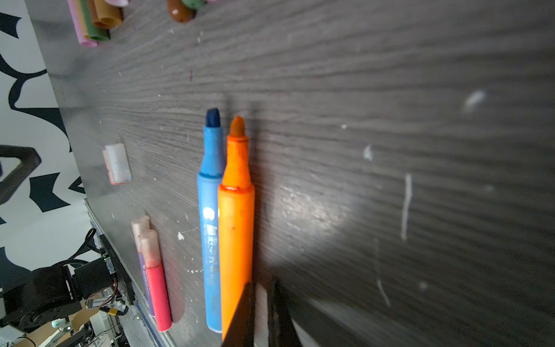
Given the spot at (x=179, y=36) and the spot at (x=58, y=99), return the one farther from the camera. -> the spot at (x=58, y=99)
Given the spot at (x=386, y=173) and the spot at (x=191, y=243), return the one farther from the camera. -> the spot at (x=191, y=243)
Given the spot at (x=119, y=80) and the spot at (x=363, y=260), return the one farther from the camera. -> the spot at (x=119, y=80)
Judging from the image, how far is the spot at (x=386, y=173) from the spot at (x=191, y=243)? -> roughly 13.5 centimetres
